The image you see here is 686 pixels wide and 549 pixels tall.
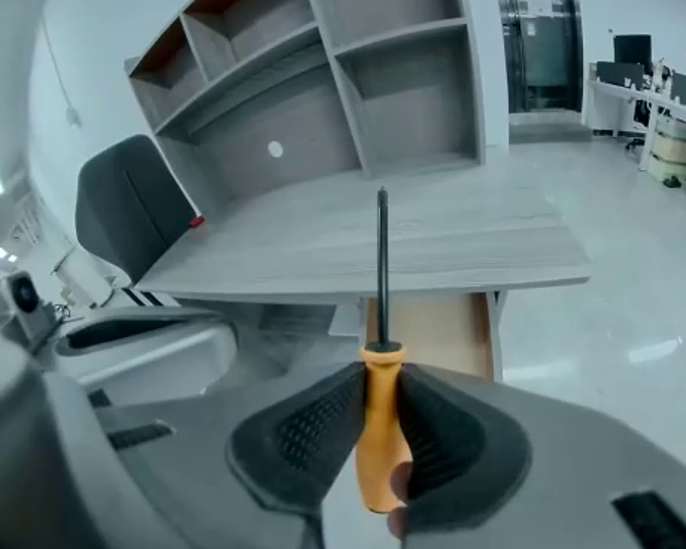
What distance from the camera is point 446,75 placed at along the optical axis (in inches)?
13.72

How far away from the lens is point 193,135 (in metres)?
0.645

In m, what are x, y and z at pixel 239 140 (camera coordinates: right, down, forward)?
(-0.342, -0.410, 0.633)

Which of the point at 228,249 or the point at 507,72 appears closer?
the point at 228,249

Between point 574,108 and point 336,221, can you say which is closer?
point 336,221

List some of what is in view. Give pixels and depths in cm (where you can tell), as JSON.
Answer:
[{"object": "screwdriver", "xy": [381, 273]}, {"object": "open drawer", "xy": [437, 336], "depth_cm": 32.7}]

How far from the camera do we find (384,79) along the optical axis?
40.4 centimetres

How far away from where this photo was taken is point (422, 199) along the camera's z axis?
35.2 cm

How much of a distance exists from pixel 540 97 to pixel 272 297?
3473 mm

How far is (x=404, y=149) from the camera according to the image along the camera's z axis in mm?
508

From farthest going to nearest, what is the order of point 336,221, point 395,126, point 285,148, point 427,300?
1. point 285,148
2. point 395,126
3. point 336,221
4. point 427,300

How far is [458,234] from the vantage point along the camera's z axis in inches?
10.28

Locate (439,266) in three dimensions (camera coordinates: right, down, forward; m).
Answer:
(0.108, -0.009, 0.239)

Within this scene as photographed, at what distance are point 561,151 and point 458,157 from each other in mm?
2421

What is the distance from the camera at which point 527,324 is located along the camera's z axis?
0.693 meters

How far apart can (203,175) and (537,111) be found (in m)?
3.375

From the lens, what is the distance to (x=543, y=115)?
1639 millimetres

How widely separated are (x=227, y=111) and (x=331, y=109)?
1.091ft
